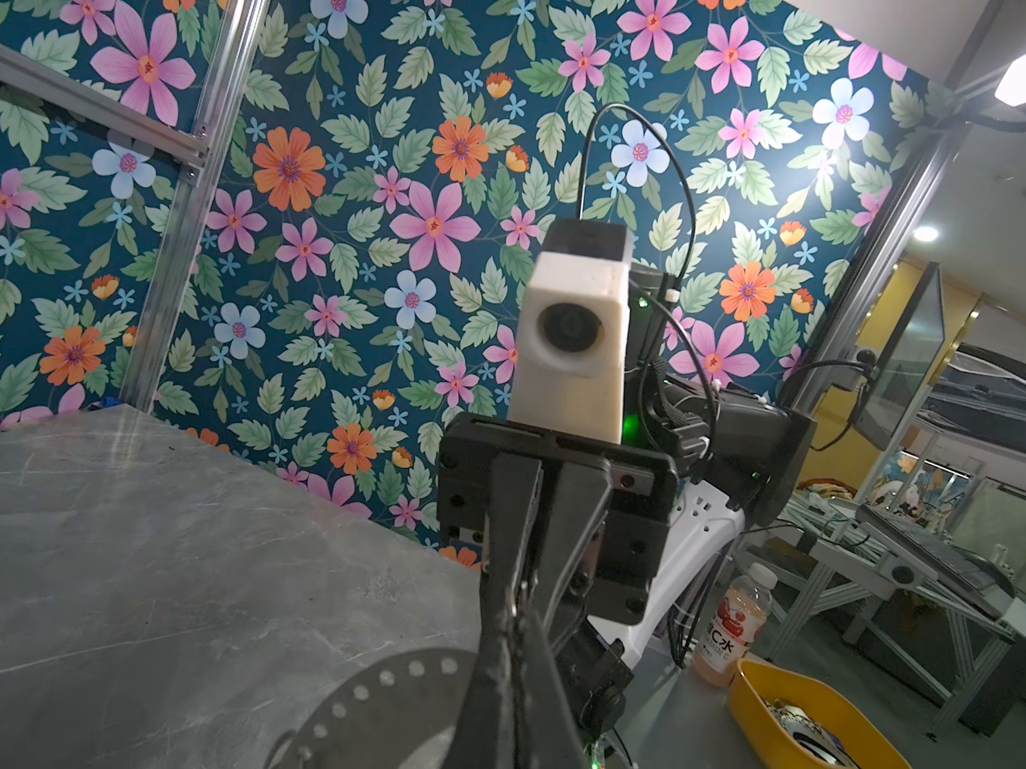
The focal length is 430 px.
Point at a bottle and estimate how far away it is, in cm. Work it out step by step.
Location: (730, 630)
Opposite edges: (706, 680), (761, 577)
Size in pixels = sqrt((761 - 706)^2 + (680 - 577)^2) = 117 px
Physical size: about 18.2 cm
Distance from the camera = focal length * physical size / size in pixels = 430 * 18.2 / 117 = 66.9 cm
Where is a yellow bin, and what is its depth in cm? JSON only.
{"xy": [812, 723], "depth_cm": 70.9}
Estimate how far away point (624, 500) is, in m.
0.192
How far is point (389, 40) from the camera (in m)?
0.655
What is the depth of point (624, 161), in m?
0.667
